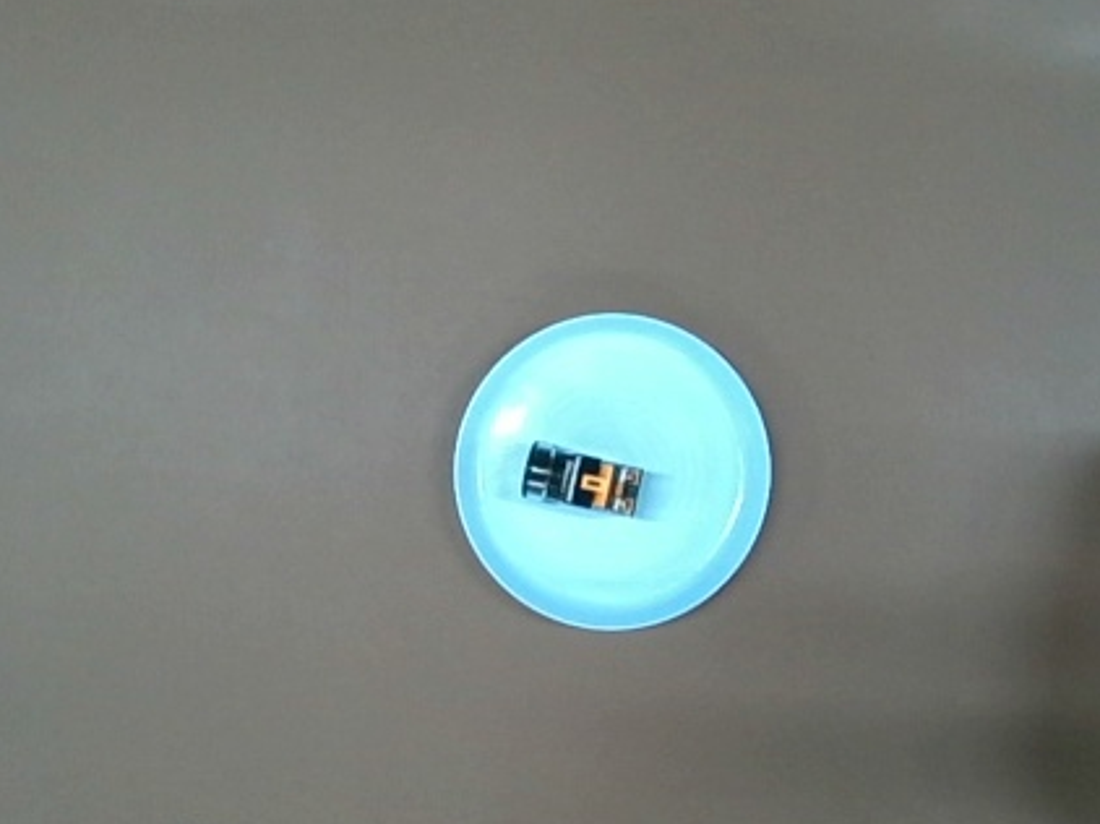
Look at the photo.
The estimated width of the plate is 186 millimeters.
From where the picture was taken, the switch is about 573 millimeters away.
